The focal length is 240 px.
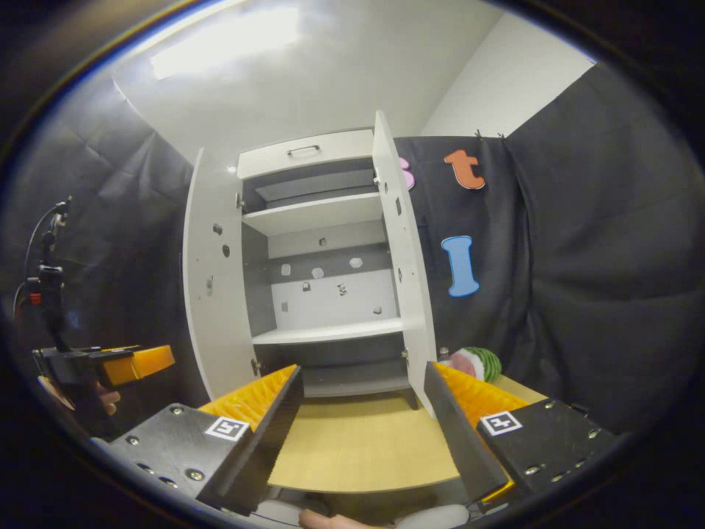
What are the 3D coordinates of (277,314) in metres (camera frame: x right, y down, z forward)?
(-0.334, 0.246, 0.982)

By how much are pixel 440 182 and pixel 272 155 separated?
31.24 inches

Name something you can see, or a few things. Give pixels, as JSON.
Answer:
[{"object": "stand", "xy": [47, 272]}]

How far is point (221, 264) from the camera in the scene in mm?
557

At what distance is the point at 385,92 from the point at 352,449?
2.818 metres

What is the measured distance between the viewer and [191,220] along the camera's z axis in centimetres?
43.2

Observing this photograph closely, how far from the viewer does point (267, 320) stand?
0.872m

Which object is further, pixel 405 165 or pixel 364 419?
pixel 405 165

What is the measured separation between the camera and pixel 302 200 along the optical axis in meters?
0.950

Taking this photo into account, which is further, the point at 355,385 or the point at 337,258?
the point at 337,258

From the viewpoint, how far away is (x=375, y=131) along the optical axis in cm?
55.9

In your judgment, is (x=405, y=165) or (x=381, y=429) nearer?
(x=381, y=429)

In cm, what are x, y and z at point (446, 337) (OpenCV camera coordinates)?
(44.1, 39.0, 100.0)

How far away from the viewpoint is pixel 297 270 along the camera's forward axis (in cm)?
98.6

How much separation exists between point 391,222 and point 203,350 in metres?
0.557

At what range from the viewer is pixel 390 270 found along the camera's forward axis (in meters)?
0.955

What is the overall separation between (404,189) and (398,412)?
72.7cm

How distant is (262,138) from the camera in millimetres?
2198
